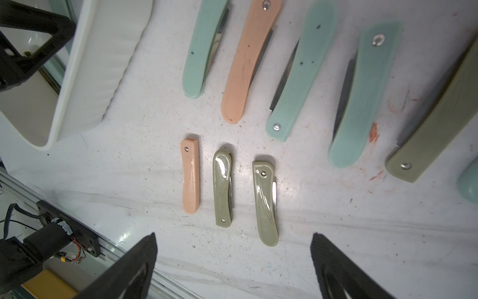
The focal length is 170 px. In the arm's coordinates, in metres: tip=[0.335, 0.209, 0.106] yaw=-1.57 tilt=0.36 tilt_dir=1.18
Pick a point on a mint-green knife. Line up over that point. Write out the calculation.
Mint-green knife: pixel (211, 19)
Going straight down, the gripper lands at: (260, 177)
Offset right in the image ≈ -0.047 m
Offset up in the image ≈ 0.128 m
Image right, in the arm's axes = (cos(yaw), sin(yaw)) = (cos(-1.57), sin(-1.57)) = (0.001, -1.000)
Image up, in the arm's axes = (-sin(yaw), cos(yaw)) = (1.000, 0.001)
Move = offset right · image right + offset up · image up = -0.047 · (0.001, -1.000) + 0.128 · (1.000, 0.001) = (0.128, 0.047) m
Target = tip + move = (0.335, 0.209) + (0.128, 0.047) = (0.463, 0.256) m
Distance to move = √(0.128² + 0.047²) = 0.136 m
Already lined up (within 0.02 m)? 0.136 ≥ 0.02, so no
